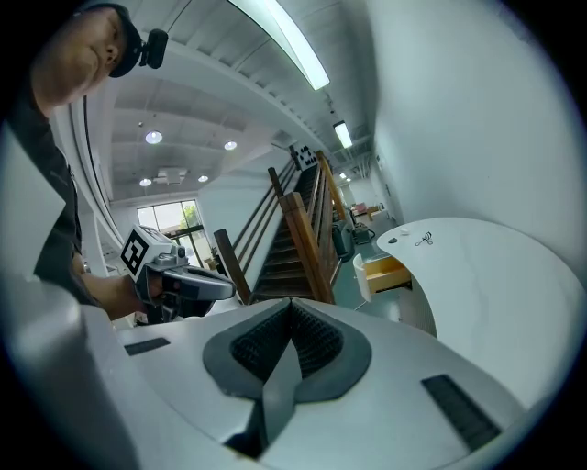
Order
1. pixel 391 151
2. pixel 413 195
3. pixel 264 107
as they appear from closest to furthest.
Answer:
1. pixel 264 107
2. pixel 413 195
3. pixel 391 151

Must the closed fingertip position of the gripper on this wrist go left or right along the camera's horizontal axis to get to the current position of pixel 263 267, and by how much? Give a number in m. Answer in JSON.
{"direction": "left", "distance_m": 0.551}

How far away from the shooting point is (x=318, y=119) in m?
2.074

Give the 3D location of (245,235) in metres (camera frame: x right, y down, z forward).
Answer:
(-0.891, 0.043, 2.486)

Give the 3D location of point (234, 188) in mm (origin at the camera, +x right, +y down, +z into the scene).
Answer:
(-1182, -887, 2582)

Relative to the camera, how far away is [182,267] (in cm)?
20.0

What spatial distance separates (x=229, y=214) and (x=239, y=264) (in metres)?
0.915

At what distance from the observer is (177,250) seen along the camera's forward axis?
0.204 m

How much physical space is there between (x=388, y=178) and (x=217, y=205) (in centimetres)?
355.2

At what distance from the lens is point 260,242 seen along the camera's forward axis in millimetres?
2731

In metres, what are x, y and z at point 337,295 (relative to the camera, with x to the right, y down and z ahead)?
(0.547, 0.782, 1.629)

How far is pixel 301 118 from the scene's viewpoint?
1945mm

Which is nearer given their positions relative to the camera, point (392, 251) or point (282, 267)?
point (392, 251)

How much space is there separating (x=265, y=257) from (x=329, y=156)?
10.172ft

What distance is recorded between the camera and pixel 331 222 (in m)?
2.496

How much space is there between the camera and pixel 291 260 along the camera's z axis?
2.259 metres

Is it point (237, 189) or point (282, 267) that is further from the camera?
point (237, 189)

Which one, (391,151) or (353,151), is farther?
(353,151)

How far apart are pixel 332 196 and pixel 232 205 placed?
2.114 m

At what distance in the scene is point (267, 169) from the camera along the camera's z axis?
3622 mm

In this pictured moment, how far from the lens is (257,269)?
2478 mm

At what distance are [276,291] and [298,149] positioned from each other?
551.6cm

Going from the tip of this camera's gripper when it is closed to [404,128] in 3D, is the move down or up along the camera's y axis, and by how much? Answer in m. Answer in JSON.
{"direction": "up", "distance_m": 1.111}

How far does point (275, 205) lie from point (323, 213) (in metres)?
1.641

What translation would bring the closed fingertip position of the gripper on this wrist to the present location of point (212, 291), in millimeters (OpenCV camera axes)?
(-109, 30, 67)

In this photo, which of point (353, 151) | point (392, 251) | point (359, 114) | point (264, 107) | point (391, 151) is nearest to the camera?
point (392, 251)

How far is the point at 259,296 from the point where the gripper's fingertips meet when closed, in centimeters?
229.7
